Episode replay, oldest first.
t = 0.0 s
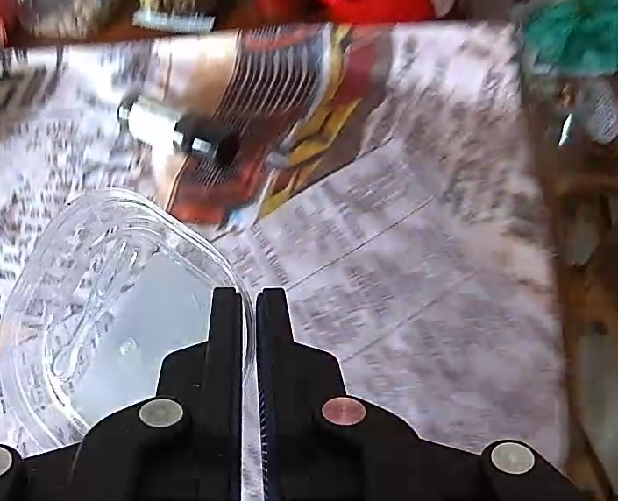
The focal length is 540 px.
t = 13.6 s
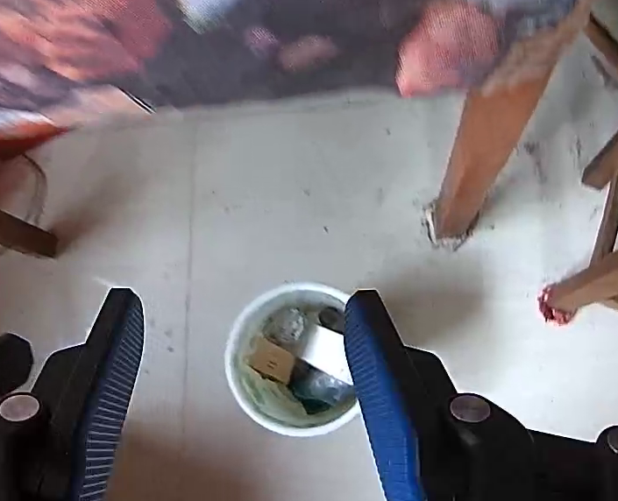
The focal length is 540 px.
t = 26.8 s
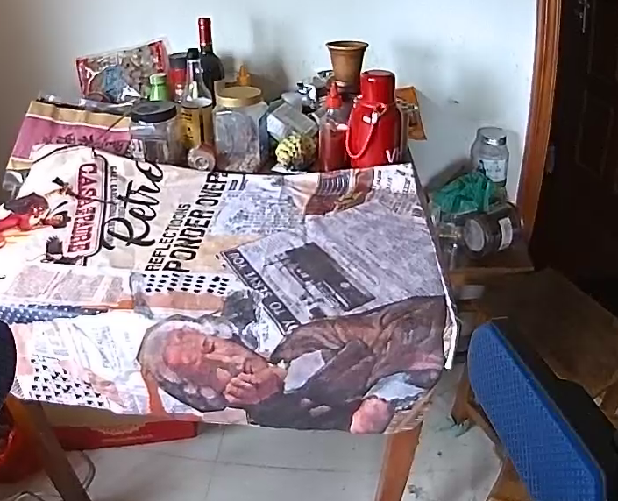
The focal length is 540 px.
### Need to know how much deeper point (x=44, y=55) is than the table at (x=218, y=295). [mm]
approx. 519 mm

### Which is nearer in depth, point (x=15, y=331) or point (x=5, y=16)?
point (x=15, y=331)

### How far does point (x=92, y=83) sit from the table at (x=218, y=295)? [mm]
approx. 839 mm

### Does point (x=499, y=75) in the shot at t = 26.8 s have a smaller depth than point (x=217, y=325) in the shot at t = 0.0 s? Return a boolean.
false

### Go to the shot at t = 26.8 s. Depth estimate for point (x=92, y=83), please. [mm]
approx. 1259 mm

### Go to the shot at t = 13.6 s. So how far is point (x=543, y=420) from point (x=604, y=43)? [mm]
approx. 564 mm

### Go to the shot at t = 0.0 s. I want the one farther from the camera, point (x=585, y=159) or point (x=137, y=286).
point (x=585, y=159)

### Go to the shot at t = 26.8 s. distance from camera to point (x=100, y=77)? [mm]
approx. 1254 mm

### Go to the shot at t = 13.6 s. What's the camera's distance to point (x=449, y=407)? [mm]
approx. 84 mm

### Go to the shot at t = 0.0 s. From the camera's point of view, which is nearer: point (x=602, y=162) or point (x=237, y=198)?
point (x=237, y=198)

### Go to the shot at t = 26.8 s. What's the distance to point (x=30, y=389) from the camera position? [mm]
approx. 792 mm

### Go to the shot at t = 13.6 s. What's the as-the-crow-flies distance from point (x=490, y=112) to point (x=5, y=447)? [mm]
approx. 408 mm

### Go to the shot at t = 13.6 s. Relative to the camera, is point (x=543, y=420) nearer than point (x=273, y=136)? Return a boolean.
true

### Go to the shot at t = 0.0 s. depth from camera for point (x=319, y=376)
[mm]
approx. 95 mm

